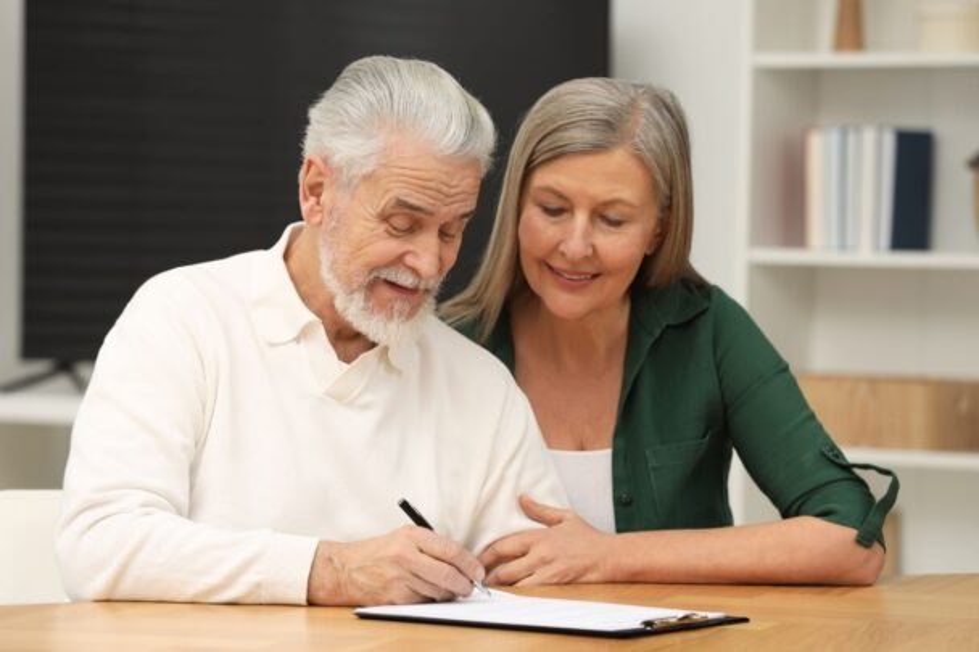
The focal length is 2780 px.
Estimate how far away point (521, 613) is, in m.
2.69
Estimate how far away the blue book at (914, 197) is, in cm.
456.1
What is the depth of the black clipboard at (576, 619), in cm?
265.0
